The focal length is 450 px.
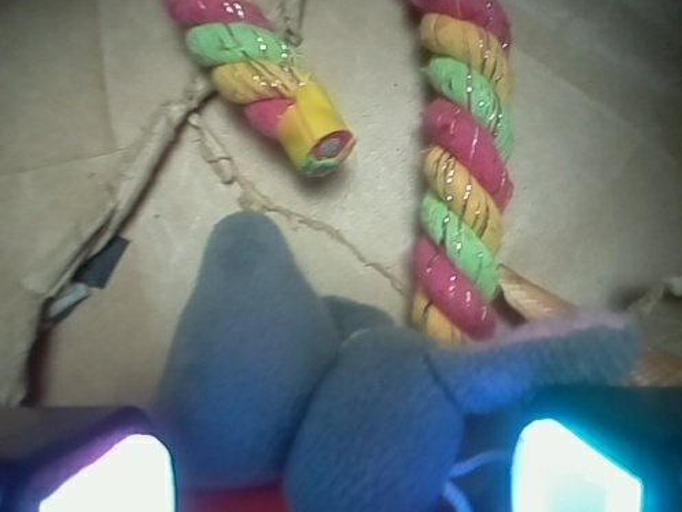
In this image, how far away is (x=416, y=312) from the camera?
9.7cm

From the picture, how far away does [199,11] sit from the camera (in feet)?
0.296

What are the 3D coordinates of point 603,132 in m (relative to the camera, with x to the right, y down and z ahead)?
(0.058, -0.028, 0.101)

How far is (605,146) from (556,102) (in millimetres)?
15

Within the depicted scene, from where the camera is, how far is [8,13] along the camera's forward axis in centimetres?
10.6

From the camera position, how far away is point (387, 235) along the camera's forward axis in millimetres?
103

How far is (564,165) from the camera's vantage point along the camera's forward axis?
10.1cm

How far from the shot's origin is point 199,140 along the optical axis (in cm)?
10.4

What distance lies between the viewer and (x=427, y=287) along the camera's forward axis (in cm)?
9.4

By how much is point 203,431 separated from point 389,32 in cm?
9.3

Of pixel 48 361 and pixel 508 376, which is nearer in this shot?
pixel 508 376

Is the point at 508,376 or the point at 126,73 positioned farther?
the point at 126,73

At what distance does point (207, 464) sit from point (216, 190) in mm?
61

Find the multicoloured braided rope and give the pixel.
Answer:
(457,172)

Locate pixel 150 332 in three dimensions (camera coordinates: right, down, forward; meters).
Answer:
(-0.044, 0.017, 0.100)

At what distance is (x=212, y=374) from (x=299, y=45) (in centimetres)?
7.8

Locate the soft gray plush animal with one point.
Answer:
(314, 406)

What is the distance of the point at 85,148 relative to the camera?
0.336 ft
